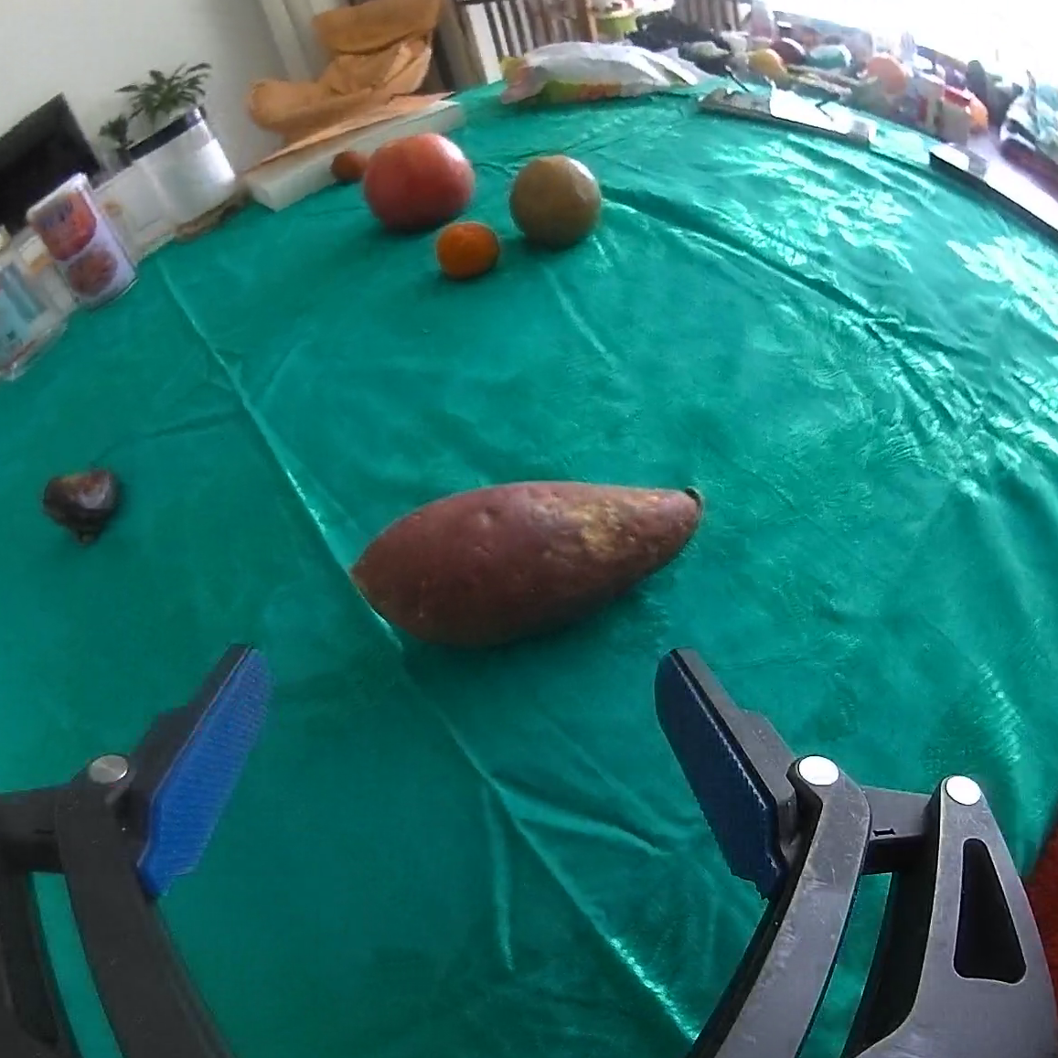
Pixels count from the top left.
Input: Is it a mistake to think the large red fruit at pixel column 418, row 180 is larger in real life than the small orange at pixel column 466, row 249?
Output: No.
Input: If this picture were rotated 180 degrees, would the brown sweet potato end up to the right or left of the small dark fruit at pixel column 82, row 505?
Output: Left.
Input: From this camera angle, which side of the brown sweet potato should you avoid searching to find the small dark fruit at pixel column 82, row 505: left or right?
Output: Right.
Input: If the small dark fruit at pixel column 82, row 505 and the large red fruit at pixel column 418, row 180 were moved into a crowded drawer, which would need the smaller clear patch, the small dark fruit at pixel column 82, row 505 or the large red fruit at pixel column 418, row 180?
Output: The small dark fruit.
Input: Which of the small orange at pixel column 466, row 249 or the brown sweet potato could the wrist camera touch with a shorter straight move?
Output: The brown sweet potato.
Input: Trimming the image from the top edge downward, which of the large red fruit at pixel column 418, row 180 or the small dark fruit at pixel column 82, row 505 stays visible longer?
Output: The small dark fruit.
